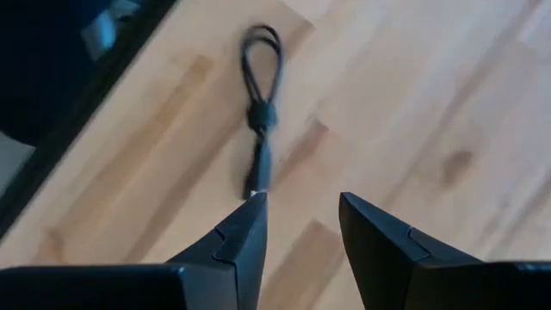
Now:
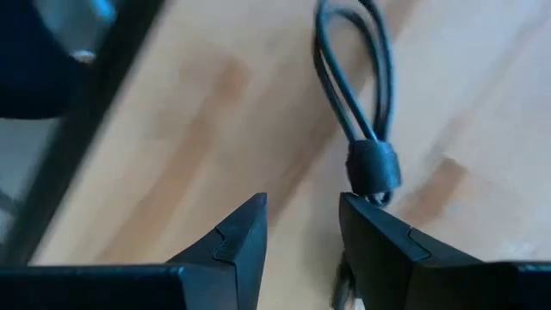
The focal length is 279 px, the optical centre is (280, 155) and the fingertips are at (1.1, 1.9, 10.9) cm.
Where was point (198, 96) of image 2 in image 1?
[175, 78]
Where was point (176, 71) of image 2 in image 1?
[163, 63]
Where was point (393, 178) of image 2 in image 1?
[272, 117]
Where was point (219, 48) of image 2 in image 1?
[193, 46]
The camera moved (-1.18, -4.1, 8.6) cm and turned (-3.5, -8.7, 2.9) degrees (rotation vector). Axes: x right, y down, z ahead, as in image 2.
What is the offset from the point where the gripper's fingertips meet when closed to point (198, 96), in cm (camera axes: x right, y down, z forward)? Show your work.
Same point in image 1: (175, 78)
Lens distortion: small
Without the rotation = (175, 78) rotated by (3.5, 8.7, -2.9) degrees = (216, 67)
Disparity in y = 67 - 96 = -29 px
Pixels from centre = 67 - 155 = -88 px
Depth = (focal length * move down - pixels from centre * move ahead) / disparity = (279 * (-4.1) - (-88) * 8.6) / (-29) = (-1143.9 - (-756.8)) / (-29) = -387.1 / (-29) = 13.3 cm
Right of the camera = (x - centre x) * depth / focal length = (198 - 280) * 13.3 / 279 = -3.9 cm
Down from the camera = (y - centre y) * depth / focal length = (96 - 155) * 13.3 / 279 = -2.8 cm
Offset = (right, down, depth) - fingertips = (-3.9, -2.8, 13.3) - (1.1, 1.9, 10.9) = (-5.0, -4.7, 2.4) cm
Is that point where the fingertips would close? no
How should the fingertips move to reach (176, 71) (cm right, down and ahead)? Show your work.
Same point in image 1: (163, 63)
Lens distortion: small
Without the rotation = (163, 63) rotated by (3.5, 8.7, -2.9) degrees = (204, 54)
Disparity in x = 204 - 176 = 28 px
Pixels from centre = 204 - 280 = -76 px
Depth = (focal length * move right - pixels from centre * move ahead) / disparity = (279 * (-1.18) - (-76) * 8.6) / 28 = (-329.22 - (-653.6)) / 28 = 324.38 / 28 = 11.6 cm
Right of the camera = (x - centre x) * depth / focal length = (176 - 280) * 11.6 / 279 = -4.3 cm
Down from the camera = (y - centre y) * depth / focal length = (71 - 155) * 11.6 / 279 = -3.5 cm
Offset = (right, down, depth) - fingertips = (-4.3, -3.5, 11.6) - (1.1, 1.9, 10.9) = (-5.4, -5.4, 0.7) cm
Is that point where the fingertips would close? no
